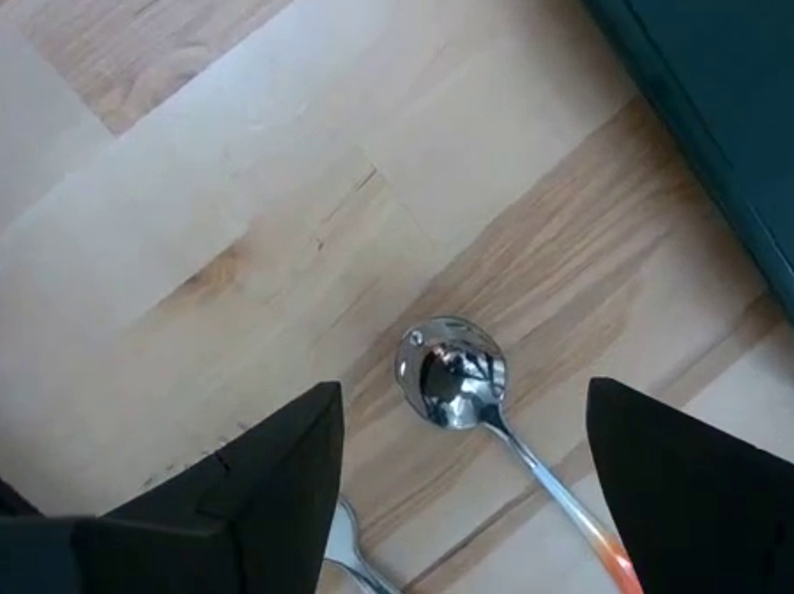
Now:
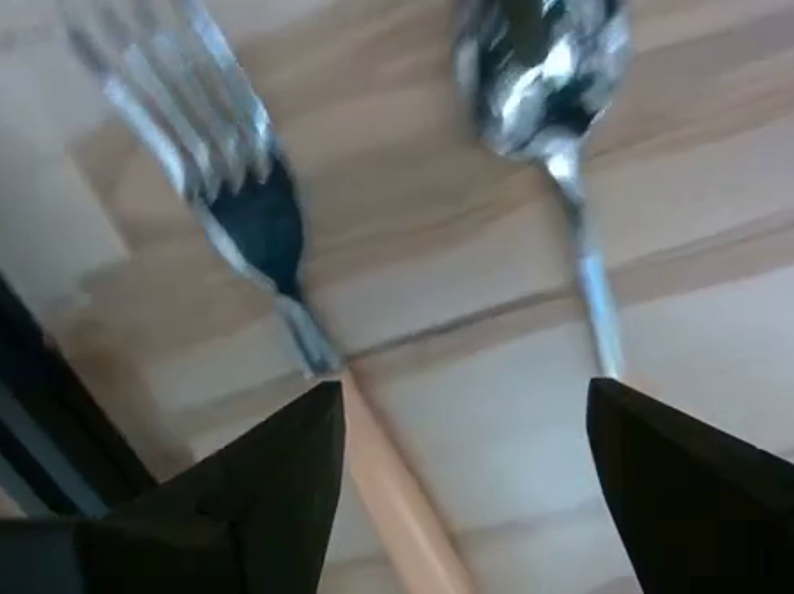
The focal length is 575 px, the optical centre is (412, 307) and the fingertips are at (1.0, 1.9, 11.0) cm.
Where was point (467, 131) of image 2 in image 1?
[430, 423]
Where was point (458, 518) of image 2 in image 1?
out of view
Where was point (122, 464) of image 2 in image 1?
out of view
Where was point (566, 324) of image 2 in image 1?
[541, 509]
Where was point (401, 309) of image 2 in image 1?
[430, 542]
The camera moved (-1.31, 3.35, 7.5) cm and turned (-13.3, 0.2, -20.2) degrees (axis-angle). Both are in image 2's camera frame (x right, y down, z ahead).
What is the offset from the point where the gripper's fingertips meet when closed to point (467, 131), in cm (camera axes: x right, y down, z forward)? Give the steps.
Same point in image 1: (430, 423)
Lens distortion: small
Corrected for the turn = (430, 423) rotated by (13.3, -0.2, 20.2) degrees = (410, 289)
Parallax in y = 289 − 131 = 158 px
Pixels from centre = 289 − 307 = -18 px
Depth = (focal length × move down − pixels from centre × move ahead) ÷ parallax = (575 × 3.35 − (-18) × 7.5) ÷ 158 = (1926.25 − (-135)) ÷ 158 = 2061.25 ÷ 158 = 13.0 cm
Right of the camera = (x − centre x) × depth ÷ focal length = (467 − 412) × 13.0 ÷ 575 = 1.2 cm
Down from the camera = (y − centre y) × depth ÷ focal length = (131 − 307) × 13.0 ÷ 575 = -4.0 cm
From the fingertips = (right, down, depth) − fingertips = (1.2, -4.0, 13.0) − (1.0, 1.9, 11.0) = (0.2, -5.9, 2.0) cm
Between the fingers? no
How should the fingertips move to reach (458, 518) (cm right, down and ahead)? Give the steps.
Same point in image 1: out of view, so can't triangulate
Estimated depth ≈ 19.1 cm
Right of the camera = (x − centre x) × depth ÷ focal length = (458 − 412) × 19.1 ÷ 575 = 1.5 cm
Down from the camera = (y − centre y) × depth ÷ focal length = (518 − 307) × 19.1 ÷ 575 = 7.0 cm
From the fingertips = (right, down, depth) − fingertips = (1.5, 7.0, 19.1) − (1.0, 1.9, 11.0) = (0.5, 5.1, 8.1) cm
Between the fingers? no
